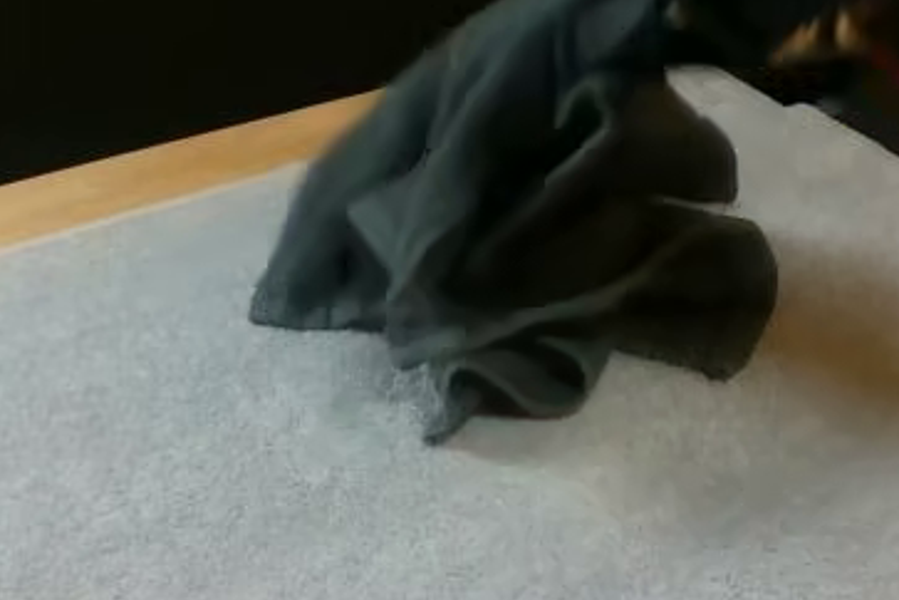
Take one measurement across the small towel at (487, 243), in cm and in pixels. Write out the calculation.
Real size ≈ 19.4 cm
Endpoints: (311, 328), (720, 133)
Size in the image = √((720 − 311)² + (328 − 133)²) = 453 px
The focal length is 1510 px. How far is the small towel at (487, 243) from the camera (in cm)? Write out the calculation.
Depth = focal length × real size / size in the image = 1510 × 19.4 / 453 = 64.7 cm
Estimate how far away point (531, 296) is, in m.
0.615
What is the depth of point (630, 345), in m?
0.655
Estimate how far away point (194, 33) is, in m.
0.878
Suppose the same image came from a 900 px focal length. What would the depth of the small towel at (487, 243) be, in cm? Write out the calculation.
Depth = focal length × real size / size in the image = 900 × 19.4 / 453 = 38.5 cm
